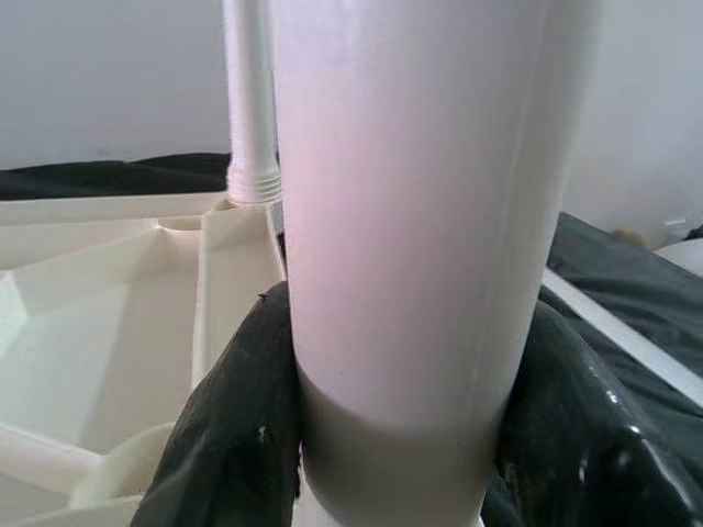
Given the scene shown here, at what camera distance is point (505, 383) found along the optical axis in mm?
64

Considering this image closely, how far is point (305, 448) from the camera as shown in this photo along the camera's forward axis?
7.4 cm

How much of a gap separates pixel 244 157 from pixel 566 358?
355 millimetres

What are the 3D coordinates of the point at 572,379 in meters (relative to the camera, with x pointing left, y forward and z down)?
(-0.030, 0.061, 0.017)

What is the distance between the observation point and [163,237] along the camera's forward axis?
354 mm

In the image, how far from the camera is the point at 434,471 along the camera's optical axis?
67 mm

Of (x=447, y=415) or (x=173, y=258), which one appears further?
(x=173, y=258)

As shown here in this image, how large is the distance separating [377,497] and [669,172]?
1.007m

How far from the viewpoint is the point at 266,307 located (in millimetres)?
74

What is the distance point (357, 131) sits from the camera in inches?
2.06

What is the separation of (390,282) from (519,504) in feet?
0.126

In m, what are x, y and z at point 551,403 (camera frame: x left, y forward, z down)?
(-0.028, 0.061, 0.020)

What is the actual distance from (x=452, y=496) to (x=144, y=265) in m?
0.324

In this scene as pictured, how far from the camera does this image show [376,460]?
0.217 ft

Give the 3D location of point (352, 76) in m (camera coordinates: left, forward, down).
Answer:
(0.000, 0.051, -0.021)

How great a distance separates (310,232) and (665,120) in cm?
97.0

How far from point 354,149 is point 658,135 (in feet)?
3.162

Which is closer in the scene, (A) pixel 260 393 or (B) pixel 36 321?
(A) pixel 260 393

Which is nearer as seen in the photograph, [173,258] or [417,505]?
[417,505]

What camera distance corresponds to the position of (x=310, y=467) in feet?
0.244

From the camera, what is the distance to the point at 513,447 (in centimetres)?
6.6
